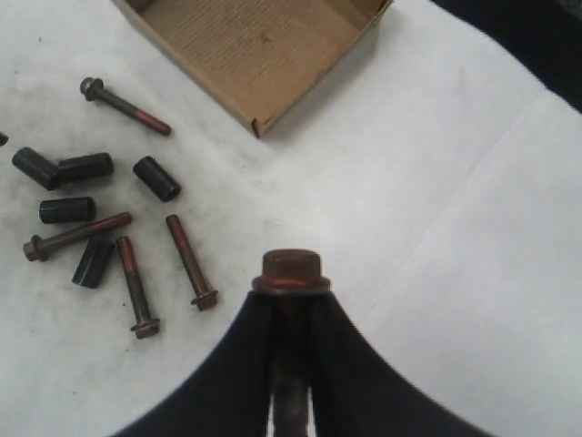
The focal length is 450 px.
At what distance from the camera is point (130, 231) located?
0.337 metres

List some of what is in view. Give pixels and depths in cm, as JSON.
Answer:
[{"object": "box", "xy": [260, 55], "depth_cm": 36.6}, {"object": "bolt", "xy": [292, 270], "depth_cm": 10.6}]

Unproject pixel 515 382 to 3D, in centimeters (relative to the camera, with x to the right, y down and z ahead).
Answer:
(15.7, 13.0, 31.6)

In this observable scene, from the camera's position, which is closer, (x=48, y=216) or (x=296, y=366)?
(x=296, y=366)

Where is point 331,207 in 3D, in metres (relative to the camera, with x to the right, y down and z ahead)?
(0.030, 0.007, 0.342)

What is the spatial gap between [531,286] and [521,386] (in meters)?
0.070

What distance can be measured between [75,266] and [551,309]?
349mm

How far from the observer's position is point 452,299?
1.077ft

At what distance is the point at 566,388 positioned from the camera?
316 mm

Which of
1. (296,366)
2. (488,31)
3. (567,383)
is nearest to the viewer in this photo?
(296,366)

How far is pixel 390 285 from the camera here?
33.0 centimetres

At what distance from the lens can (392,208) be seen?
0.342m

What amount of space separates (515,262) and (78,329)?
1.057 feet

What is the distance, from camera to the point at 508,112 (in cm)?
35.8

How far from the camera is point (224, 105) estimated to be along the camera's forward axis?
1.110 feet

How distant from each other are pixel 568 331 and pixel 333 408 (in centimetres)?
31.9

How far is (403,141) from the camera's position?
35.3 cm
